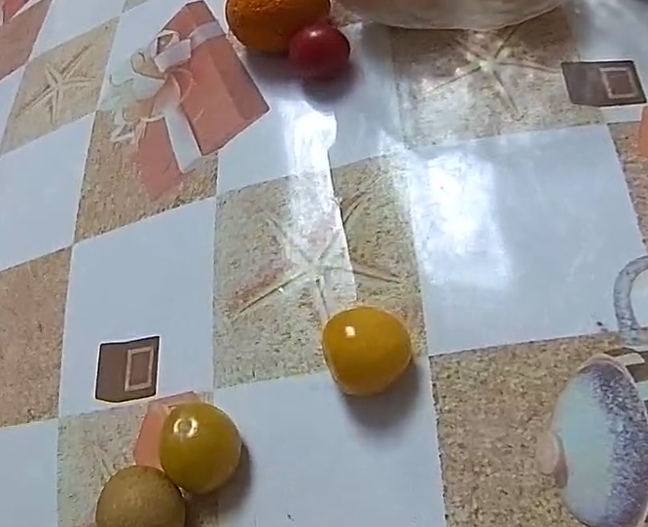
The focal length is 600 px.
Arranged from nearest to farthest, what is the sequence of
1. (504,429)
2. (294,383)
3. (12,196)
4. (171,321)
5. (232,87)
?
(504,429) < (294,383) < (171,321) < (232,87) < (12,196)

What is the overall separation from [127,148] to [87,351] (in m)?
0.082

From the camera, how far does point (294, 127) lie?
0.658 ft

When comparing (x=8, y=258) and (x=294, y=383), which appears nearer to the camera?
(x=294, y=383)

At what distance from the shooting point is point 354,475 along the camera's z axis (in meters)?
0.146

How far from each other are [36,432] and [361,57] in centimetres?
17.3

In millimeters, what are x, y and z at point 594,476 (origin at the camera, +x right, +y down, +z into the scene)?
(65, 49, 126)

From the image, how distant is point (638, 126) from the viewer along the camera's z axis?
16.2 cm

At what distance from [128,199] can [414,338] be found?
0.396 feet

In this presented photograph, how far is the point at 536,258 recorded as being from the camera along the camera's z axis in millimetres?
155

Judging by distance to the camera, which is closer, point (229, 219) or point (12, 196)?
point (229, 219)

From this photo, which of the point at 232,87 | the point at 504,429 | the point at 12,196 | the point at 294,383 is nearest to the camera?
the point at 504,429

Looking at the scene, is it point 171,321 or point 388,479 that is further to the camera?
point 171,321

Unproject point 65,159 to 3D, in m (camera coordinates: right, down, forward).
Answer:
(-0.110, -0.049, 0.239)

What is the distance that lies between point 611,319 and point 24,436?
19.3 centimetres

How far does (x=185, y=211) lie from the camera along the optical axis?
0.201 m

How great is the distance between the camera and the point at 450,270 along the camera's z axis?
16.1cm

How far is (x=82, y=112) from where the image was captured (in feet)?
0.817

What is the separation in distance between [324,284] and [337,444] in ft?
0.151

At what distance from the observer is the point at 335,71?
201 millimetres

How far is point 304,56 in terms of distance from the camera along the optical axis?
197 mm

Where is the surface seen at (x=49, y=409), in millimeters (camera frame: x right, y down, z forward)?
(-97, 46, 190)

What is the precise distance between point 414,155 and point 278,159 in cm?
4.5
